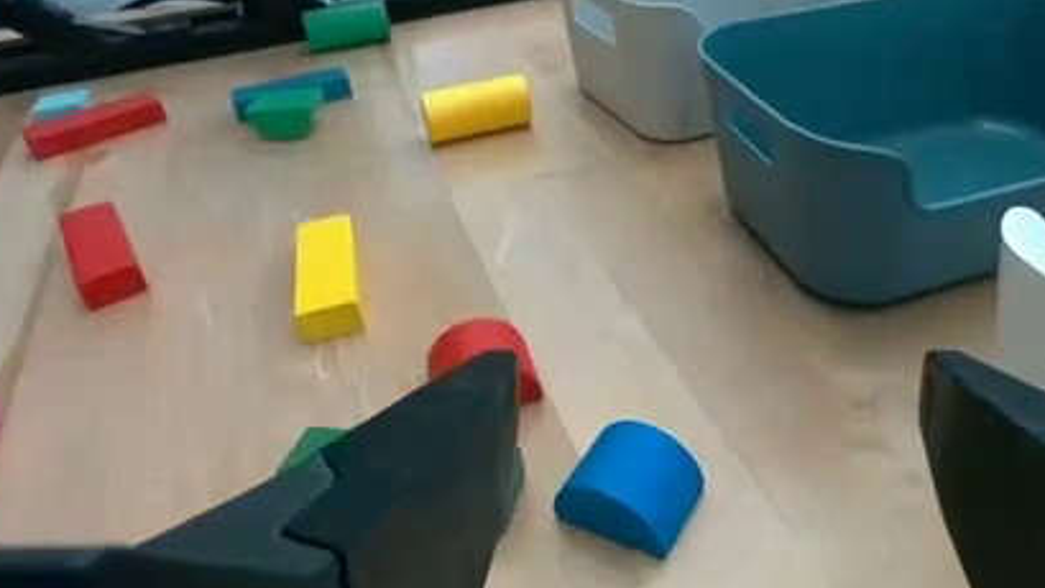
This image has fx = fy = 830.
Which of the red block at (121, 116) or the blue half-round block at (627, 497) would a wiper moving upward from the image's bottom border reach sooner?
The blue half-round block

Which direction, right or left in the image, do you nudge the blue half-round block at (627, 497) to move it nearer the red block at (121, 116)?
Left

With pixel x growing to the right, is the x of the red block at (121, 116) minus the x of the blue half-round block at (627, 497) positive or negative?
Negative

